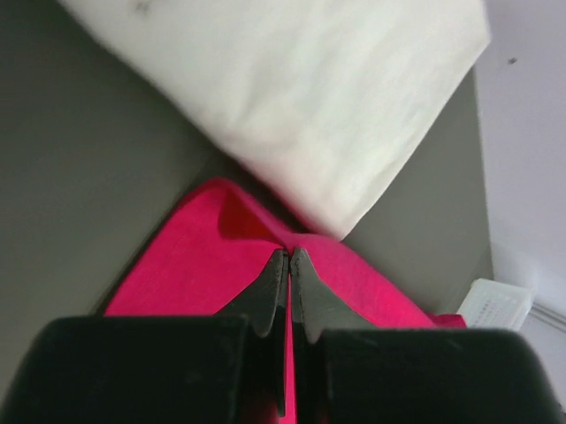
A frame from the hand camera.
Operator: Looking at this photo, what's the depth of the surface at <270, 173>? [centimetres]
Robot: ~19.8 cm
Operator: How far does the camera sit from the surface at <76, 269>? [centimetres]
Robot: ~16.1 cm
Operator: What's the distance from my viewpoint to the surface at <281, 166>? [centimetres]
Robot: ~19.6 cm
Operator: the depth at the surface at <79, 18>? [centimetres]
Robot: ~12.5 cm
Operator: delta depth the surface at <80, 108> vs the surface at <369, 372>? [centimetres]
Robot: ~10.5 cm
